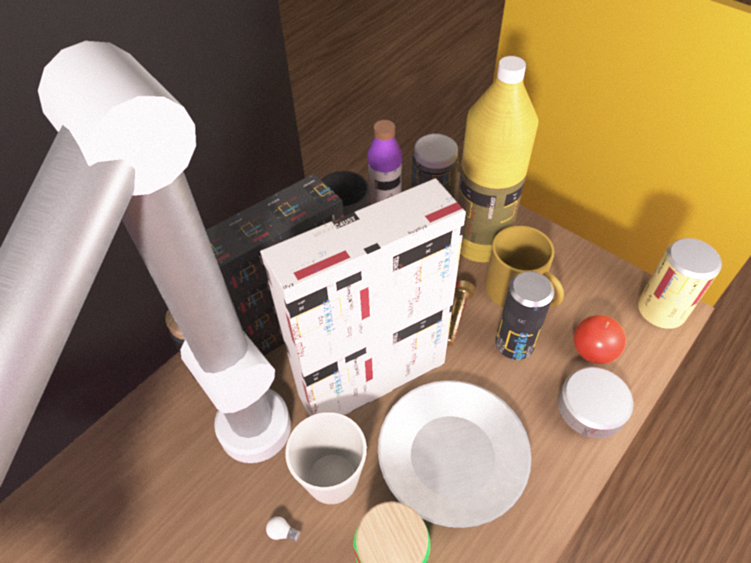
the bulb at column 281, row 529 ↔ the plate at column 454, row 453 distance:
0.22 m.
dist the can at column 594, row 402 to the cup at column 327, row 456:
0.33 m.
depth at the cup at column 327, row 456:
0.75 m.
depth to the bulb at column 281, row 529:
0.68 m.
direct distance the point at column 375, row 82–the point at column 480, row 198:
1.56 m.
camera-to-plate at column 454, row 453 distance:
0.75 m.
